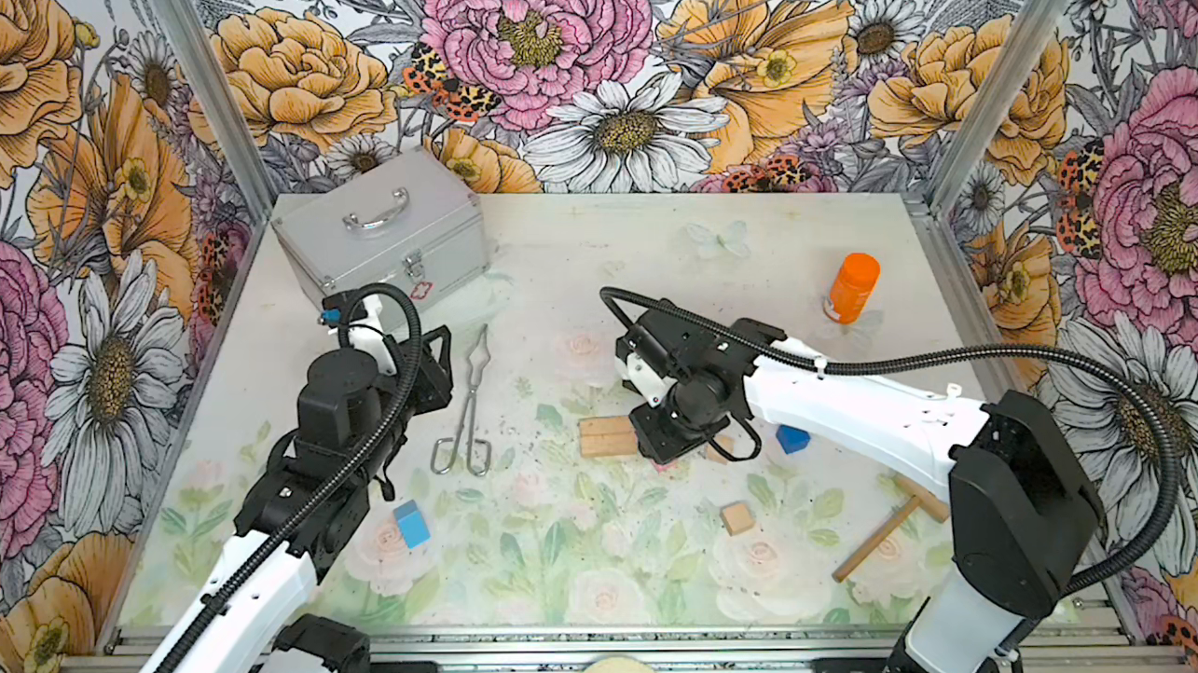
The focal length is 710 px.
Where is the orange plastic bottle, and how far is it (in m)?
(860, 273), 1.015 m
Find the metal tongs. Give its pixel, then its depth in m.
(478, 448), 0.932 m
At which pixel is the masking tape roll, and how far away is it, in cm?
(632, 666), 74.8 cm
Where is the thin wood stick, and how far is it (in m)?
(873, 541), 0.859 m
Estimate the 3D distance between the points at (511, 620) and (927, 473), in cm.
51.3
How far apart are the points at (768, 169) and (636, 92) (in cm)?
29.3
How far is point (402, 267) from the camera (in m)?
0.986
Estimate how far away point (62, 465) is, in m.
0.774
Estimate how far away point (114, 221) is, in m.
0.860
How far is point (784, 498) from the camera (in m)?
0.903
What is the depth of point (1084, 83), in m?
0.940
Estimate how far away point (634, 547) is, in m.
0.860
